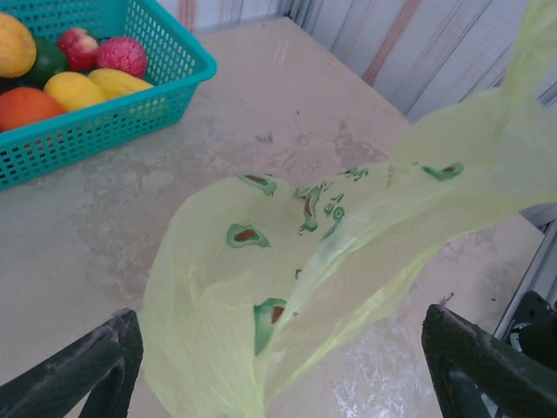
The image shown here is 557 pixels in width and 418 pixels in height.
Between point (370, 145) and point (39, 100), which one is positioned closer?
point (39, 100)

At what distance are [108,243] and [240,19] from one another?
0.600 m

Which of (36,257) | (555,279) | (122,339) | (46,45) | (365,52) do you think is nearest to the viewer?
(122,339)

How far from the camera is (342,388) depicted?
0.370 m

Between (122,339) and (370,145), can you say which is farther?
(370,145)

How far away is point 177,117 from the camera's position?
0.502 metres

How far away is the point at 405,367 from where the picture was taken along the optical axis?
0.403 meters

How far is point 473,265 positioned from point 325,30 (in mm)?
610

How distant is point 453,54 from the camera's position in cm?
63.8

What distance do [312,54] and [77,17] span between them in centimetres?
44.1

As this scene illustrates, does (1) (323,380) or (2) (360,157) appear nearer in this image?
(1) (323,380)

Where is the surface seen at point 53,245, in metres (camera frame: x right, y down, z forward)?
(-0.244, 0.042, 0.369)

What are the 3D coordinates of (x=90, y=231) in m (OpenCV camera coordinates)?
(-0.213, 0.028, 0.388)

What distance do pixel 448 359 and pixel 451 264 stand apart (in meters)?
0.489

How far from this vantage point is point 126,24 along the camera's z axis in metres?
0.536

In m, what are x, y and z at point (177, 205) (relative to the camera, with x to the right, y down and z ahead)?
(-0.125, -0.001, 0.438)

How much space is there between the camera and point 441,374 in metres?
0.084

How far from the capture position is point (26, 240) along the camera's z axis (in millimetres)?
364

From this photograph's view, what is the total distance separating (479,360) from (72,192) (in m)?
0.448

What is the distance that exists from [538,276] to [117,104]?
0.665 m

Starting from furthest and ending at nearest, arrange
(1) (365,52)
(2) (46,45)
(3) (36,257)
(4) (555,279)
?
1. (1) (365,52)
2. (4) (555,279)
3. (2) (46,45)
4. (3) (36,257)

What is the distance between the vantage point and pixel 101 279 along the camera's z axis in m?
0.364

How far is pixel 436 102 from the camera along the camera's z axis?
70.1 cm
